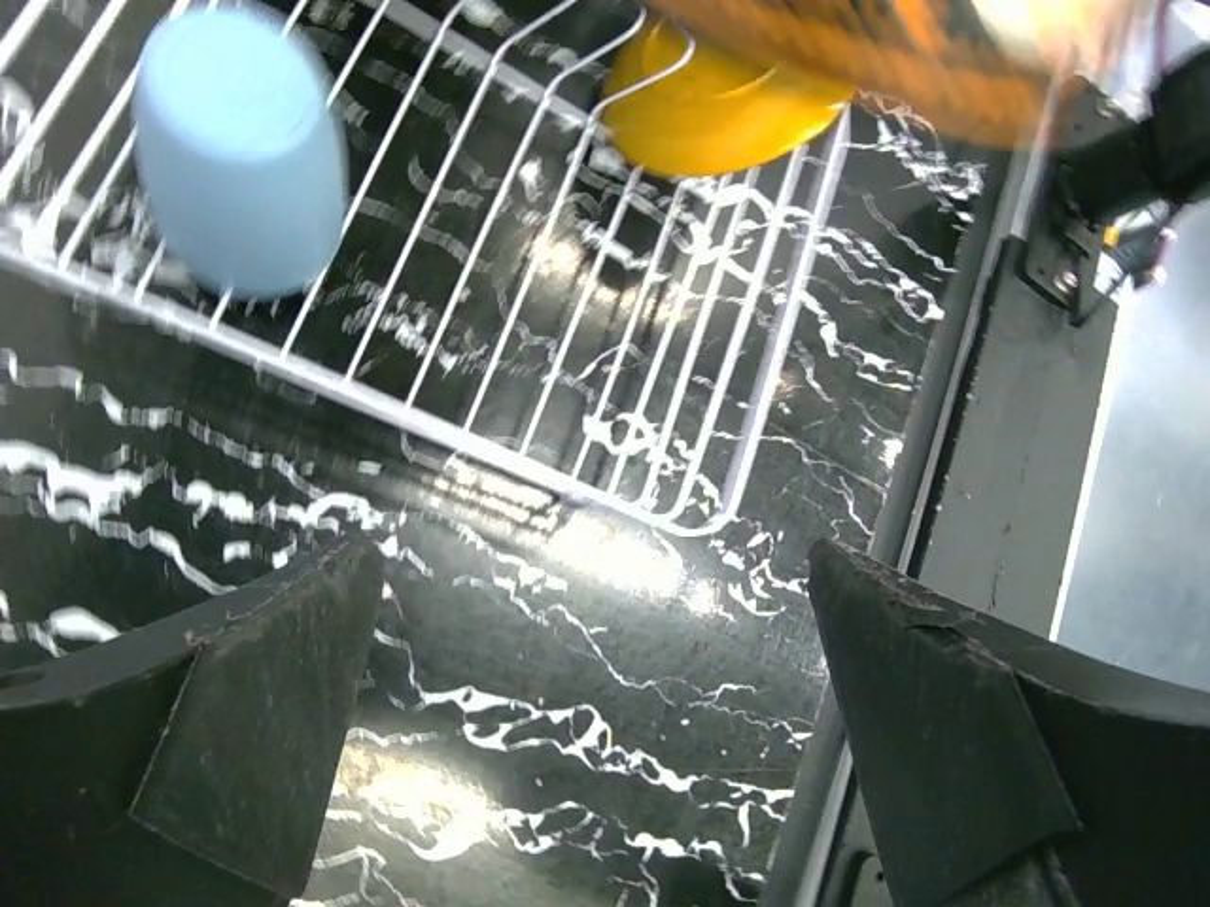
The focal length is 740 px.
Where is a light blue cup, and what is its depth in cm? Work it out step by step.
Location: (237, 171)
Endpoints: (135, 158), (344, 146)
Span in pixels = √((344 - 135)² + (158 - 146)²) = 209 px
Real span ≈ 7.0 cm
Distance from the camera = focal length × real span / span in pixels = 740 × 7.0 / 209 = 24.8 cm
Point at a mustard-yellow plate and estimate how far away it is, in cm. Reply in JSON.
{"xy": [719, 104], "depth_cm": 35.4}
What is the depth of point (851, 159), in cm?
50.0
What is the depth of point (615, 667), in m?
0.391
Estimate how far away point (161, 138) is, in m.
0.232
